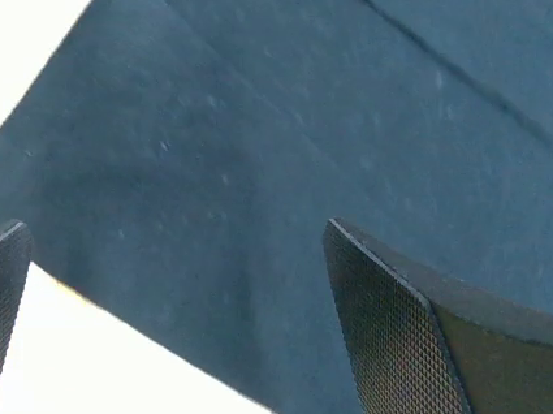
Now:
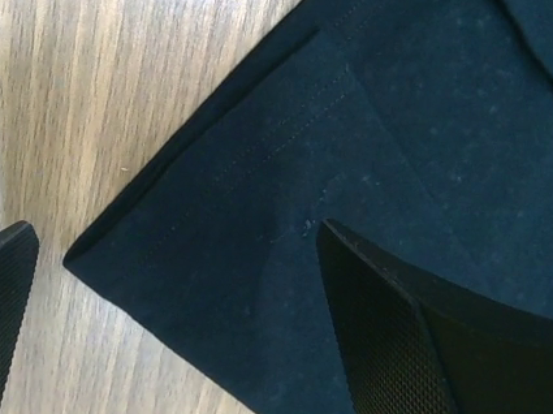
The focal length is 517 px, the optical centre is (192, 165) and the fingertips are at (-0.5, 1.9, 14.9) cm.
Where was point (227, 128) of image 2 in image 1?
[66, 63]
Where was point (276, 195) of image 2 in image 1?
[127, 122]
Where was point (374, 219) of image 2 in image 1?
[227, 137]
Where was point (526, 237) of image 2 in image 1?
[392, 142]
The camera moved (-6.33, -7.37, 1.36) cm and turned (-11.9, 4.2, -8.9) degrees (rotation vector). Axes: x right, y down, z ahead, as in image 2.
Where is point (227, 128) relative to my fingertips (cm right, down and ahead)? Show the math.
Match in image 1: (66, 63)
Lens distortion: small
With the camera's turn undone = (66, 63) rotated by (11.9, -4.2, 8.9) degrees = (42, -82)
Shift in y = -82 - 128 = -210 px
Pixels from centre = -82 - 165 = -247 px
Depth = (focal length * move down - pixels from centre * move ahead) / shift = (517 * (-7.37) - (-247) * 1.36) / (-210) = (-3810.29 - (-335.92)) / (-210) = -3474.37 / (-210) = 16.5 cm
Right of the camera = (x - centre x) * depth / focal length = (227 - 192) * 16.5 / 517 = 1.1 cm
Down from the camera = (y - centre y) * depth / focal length = (128 - 165) * 16.5 / 517 = -1.2 cm
From the fingertips = (right, down, depth) - fingertips = (1.1, -1.2, 16.5) - (-0.5, 1.9, 14.9) = (1.6, -3.1, 1.6) cm
Would the fingertips close on that exact spot? no
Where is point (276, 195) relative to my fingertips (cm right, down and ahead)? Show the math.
Match in image 1: (127, 122)
Lens distortion: small
With the camera's turn undone = (127, 122) rotated by (11.9, -4.2, 8.9) degrees = (101, -4)
Shift in y = -4 - 195 = -199 px
Pixels from centre = -4 - 165 = -169 px
Depth = (focal length * move down - pixels from centre * move ahead) / shift = (517 * (-7.37) - (-169) * 1.36) / (-199) = (-3810.29 - (-229.84)) / (-199) = -3580.45 / (-199) = 18.0 cm
Right of the camera = (x - centre x) * depth / focal length = (276 - 192) * 18.0 / 517 = 2.9 cm
Down from the camera = (y - centre y) * depth / focal length = (195 - 165) * 18.0 / 517 = 1.0 cm
From the fingertips = (right, down, depth) - fingertips = (2.9, 1.0, 18.0) - (-0.5, 1.9, 14.9) = (3.4, -0.9, 3.1) cm
Would the fingertips close on that exact spot? no
